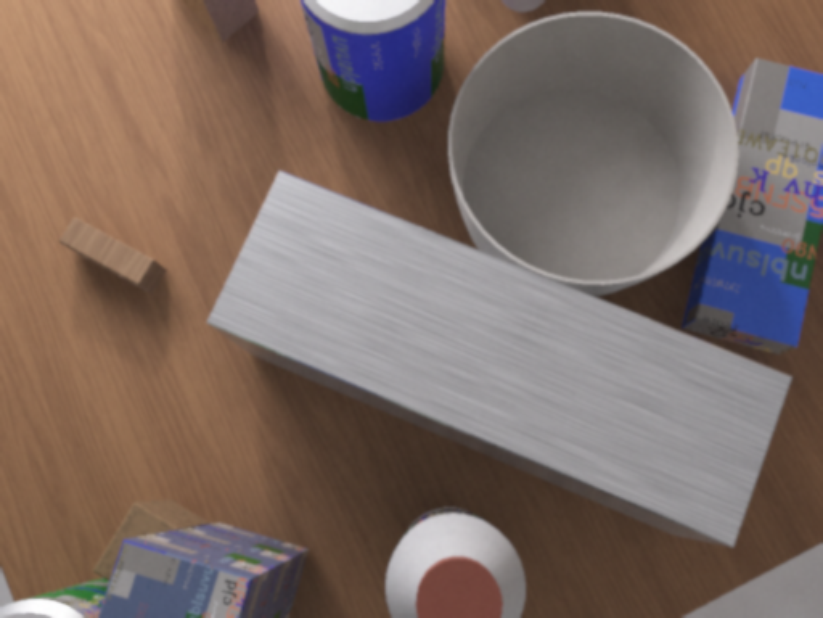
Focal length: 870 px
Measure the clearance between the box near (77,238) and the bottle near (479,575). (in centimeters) 19.5
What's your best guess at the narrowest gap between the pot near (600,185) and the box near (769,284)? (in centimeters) 1.3
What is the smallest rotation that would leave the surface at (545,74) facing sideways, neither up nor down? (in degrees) 8
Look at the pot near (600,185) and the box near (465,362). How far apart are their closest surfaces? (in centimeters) 0.6
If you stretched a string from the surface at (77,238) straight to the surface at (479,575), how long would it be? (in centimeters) 30.3
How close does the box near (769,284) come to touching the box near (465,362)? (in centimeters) 2.8
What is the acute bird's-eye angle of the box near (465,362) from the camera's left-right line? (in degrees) 23
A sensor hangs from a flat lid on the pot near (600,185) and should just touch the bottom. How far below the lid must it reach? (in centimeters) 6.9
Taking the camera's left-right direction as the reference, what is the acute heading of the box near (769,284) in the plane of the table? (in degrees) 74
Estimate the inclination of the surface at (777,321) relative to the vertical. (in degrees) 90
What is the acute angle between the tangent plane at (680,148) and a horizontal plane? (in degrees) 82
